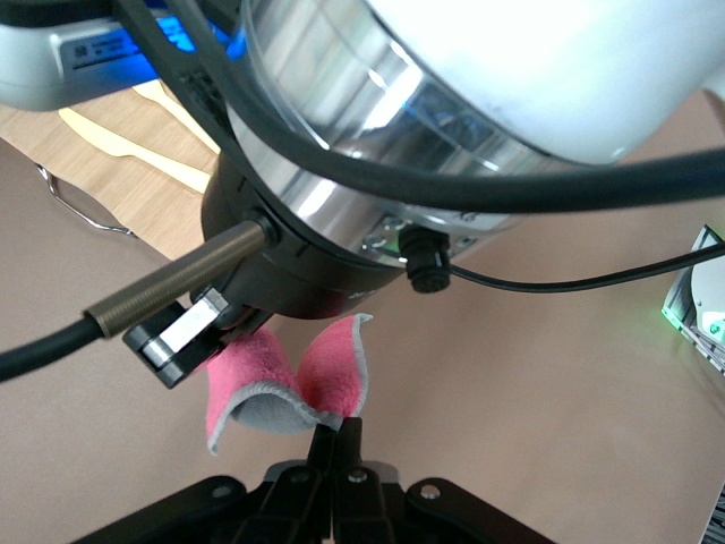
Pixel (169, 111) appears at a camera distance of 19.8 in.
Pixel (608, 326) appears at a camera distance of 26.9 in.
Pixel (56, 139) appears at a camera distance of 18.3 in.
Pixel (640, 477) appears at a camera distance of 26.5 in.
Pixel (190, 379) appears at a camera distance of 19.3 in.
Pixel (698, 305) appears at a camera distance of 28.6 in.
